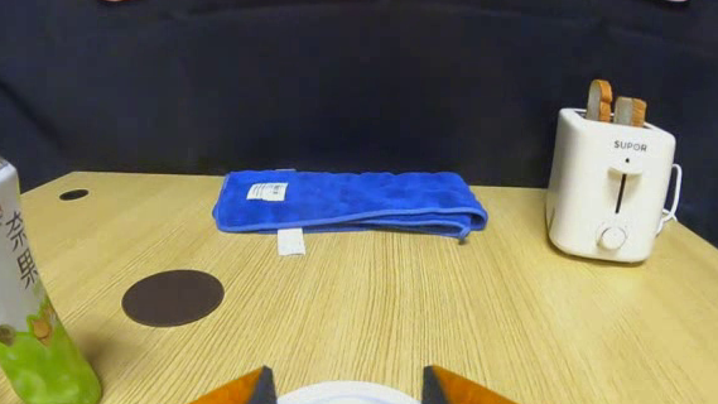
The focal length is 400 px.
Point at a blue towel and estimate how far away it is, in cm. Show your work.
Location: (274, 198)
Edges: (219, 198), (481, 206)
Size in the image = sqrt((481 - 219)^2 + (206 - 198)^2) = 262 px
Real size ≈ 34.8 cm
Depth = focal length * real size / size in the image = 400 * 34.8 / 262 = 53.1 cm
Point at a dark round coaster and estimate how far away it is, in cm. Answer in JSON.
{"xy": [173, 297], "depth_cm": 32.6}
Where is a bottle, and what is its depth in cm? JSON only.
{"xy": [11, 299], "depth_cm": 13.0}
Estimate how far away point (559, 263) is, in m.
0.39
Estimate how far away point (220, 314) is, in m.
0.31
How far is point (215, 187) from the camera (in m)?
0.65
